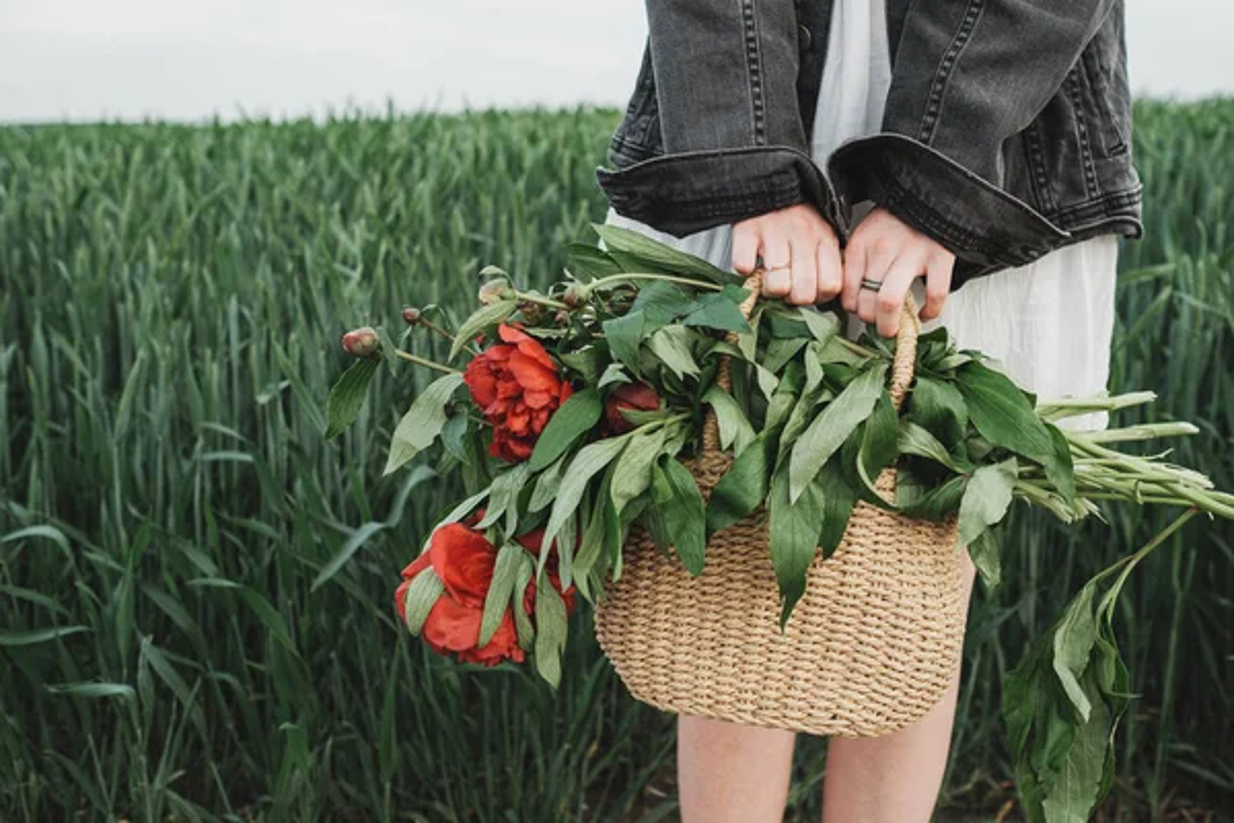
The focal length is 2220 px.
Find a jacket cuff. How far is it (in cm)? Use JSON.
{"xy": [942, 202], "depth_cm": 169.6}
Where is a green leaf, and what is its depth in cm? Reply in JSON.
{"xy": [792, 538], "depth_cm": 157.6}
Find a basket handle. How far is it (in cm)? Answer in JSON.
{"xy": [893, 387], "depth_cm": 164.4}
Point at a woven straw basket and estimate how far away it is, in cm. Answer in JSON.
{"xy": [829, 630], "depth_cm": 166.8}
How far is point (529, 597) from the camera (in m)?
1.693
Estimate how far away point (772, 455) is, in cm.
161.2
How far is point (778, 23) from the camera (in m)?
1.747
